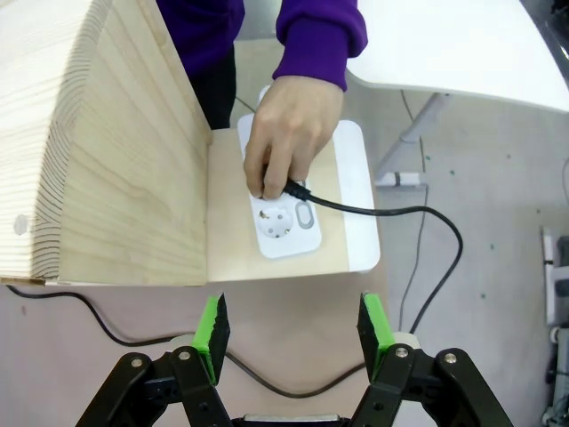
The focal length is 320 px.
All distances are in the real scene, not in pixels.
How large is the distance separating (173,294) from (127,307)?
0.08 m

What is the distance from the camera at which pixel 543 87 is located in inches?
20.44

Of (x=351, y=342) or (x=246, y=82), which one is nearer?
(x=351, y=342)

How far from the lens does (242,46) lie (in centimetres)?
159.3

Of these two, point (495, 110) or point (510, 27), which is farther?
point (495, 110)

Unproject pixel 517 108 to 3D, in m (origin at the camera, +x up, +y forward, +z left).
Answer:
(0.689, 1.520, -1.435)

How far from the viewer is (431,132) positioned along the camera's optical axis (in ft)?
4.83

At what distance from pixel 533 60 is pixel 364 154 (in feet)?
1.96

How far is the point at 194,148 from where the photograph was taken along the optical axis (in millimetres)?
333

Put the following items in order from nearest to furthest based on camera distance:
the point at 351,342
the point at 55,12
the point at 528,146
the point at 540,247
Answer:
the point at 55,12 → the point at 351,342 → the point at 540,247 → the point at 528,146

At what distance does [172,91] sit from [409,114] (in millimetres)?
1499

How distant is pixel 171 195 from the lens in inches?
10.09

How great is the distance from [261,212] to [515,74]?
0.64m

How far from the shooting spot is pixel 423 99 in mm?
1504

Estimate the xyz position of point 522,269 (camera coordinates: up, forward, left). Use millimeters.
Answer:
(-249, 1322, -1223)

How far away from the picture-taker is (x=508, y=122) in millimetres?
1495

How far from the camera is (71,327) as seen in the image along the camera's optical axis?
401 millimetres
